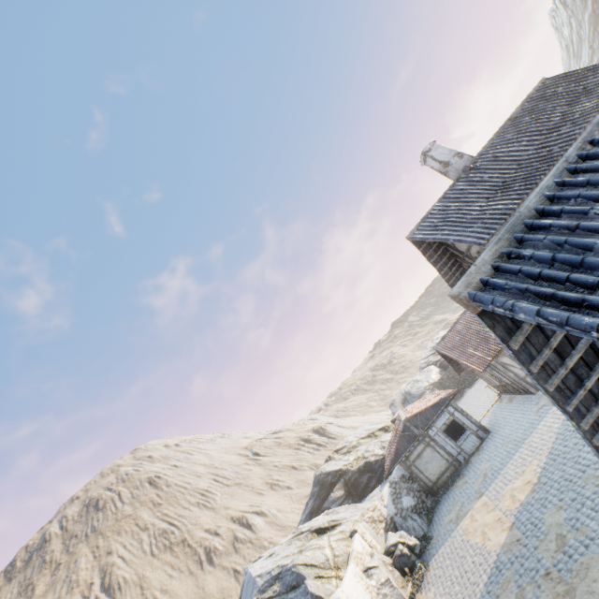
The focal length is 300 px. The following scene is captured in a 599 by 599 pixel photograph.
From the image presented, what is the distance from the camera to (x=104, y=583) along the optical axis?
43562 millimetres

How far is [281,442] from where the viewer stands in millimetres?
68562

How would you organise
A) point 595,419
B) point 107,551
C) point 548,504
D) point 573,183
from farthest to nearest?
point 107,551 → point 548,504 → point 595,419 → point 573,183

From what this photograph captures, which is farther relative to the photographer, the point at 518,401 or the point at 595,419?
the point at 518,401

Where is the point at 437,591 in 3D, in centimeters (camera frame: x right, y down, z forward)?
(585, 1236, 1270)

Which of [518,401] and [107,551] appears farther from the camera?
[107,551]

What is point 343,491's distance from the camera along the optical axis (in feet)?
100

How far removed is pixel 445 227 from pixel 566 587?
1158 cm

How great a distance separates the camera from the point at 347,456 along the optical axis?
3409 cm

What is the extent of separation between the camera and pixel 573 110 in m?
11.8

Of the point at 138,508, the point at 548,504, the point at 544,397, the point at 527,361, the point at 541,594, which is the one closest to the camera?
the point at 527,361

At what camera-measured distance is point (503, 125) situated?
46.5 ft

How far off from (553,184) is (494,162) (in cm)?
1260

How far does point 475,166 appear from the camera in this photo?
1364 centimetres

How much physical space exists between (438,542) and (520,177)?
17844mm

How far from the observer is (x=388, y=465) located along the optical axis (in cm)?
2111

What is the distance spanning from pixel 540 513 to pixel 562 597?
3.40 metres

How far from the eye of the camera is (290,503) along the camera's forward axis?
47281 mm

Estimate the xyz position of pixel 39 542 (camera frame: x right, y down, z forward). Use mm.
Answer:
(-53576, 50101, 61781)

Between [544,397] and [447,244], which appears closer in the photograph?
[447,244]

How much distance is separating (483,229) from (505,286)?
384 inches

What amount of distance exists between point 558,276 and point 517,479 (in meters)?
15.8

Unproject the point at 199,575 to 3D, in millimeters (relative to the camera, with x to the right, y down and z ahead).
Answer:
(-13219, 36554, 39719)
